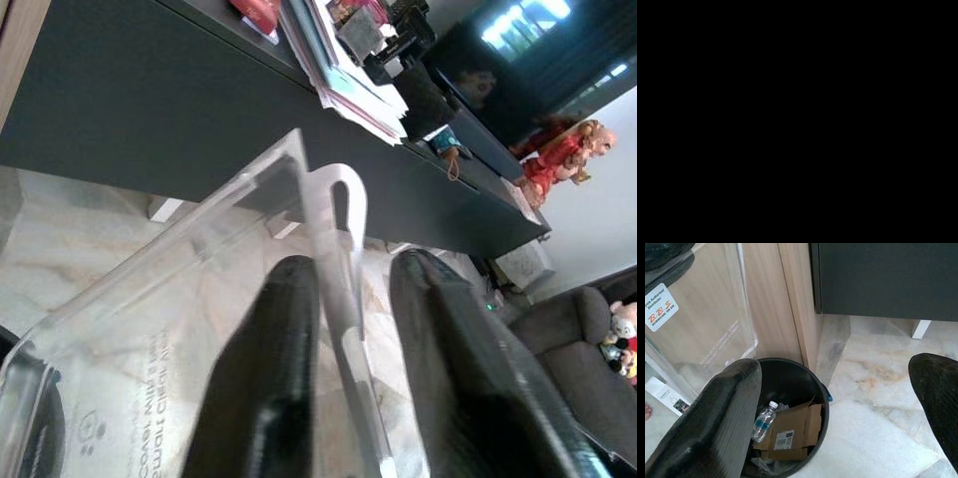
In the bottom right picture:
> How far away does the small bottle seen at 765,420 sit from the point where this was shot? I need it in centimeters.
73.2 cm
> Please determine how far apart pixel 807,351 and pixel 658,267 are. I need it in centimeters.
56.0 cm
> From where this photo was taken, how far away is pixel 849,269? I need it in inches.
22.1 in
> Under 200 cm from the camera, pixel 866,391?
yes
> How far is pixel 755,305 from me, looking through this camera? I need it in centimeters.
52.2 cm
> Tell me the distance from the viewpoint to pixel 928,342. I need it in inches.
34.2 in
